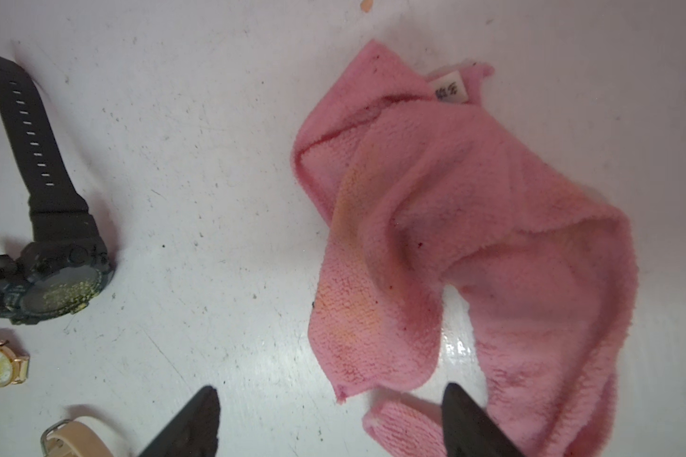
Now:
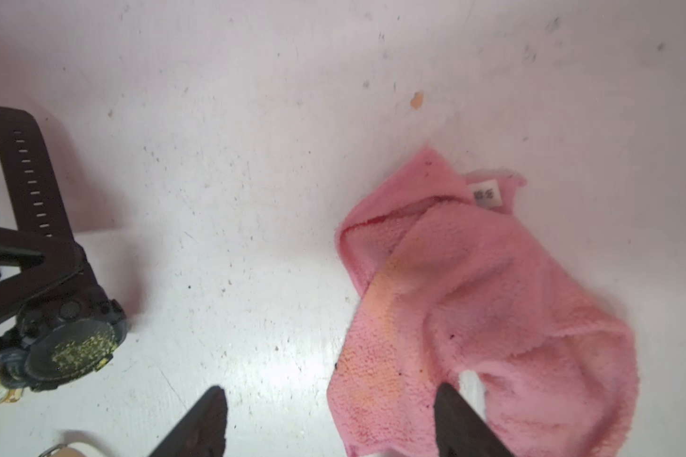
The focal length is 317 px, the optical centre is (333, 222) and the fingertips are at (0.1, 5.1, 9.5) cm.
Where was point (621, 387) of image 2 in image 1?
[618, 280]
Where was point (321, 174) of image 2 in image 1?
[276, 103]
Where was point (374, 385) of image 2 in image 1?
[353, 318]
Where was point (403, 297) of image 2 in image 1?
[367, 214]
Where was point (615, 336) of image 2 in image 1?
[607, 225]
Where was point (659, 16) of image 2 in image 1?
out of view
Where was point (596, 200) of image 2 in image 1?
[574, 77]
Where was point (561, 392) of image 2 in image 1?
[550, 294]
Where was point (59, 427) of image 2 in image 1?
[64, 403]
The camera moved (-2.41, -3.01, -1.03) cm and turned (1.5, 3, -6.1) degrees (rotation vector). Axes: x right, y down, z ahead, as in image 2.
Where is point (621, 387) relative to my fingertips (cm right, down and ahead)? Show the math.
Same point in image 1: (618, 280)
Lens distortion: small, but non-square pixels can throw off triangulation
Depth by eye: about 13.3 cm
Right of the camera: about 12.2 cm
Down from the camera: about 6.5 cm
From the fingertips = (right, down, depth) - fingertips = (12.2, 6.5, 13.3) - (0.1, 5.1, 9.5) = (12.1, 1.4, 3.8) cm
If I closed now, would that point be between the fingertips? no
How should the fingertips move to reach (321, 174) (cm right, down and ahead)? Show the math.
Same point in image 1: (276, 103)
Lens distortion: small
Without the rotation = (276, 103) rotated by (-1.5, -3, 6.1) degrees = (272, 105)
Shift in y = 105 - 174 = -69 px
Pixels from centre = 105 - 222 = -117 px
Depth = (focal length * move down - pixels from centre * move ahead) / shift = (317 * (-3.01) - (-117) * (-1.03)) / (-69) = (-954.17 - 120.51) / (-69) = -1074.68 / (-69) = 15.6 cm
Right of the camera: about -0.6 cm
Down from the camera: about -2.2 cm
From the fingertips = (right, down, depth) - fingertips = (-0.6, -2.2, 15.6) - (0.1, 5.1, 9.5) = (-0.7, -7.3, 6.1) cm
If I closed now, would that point be between the fingertips? no
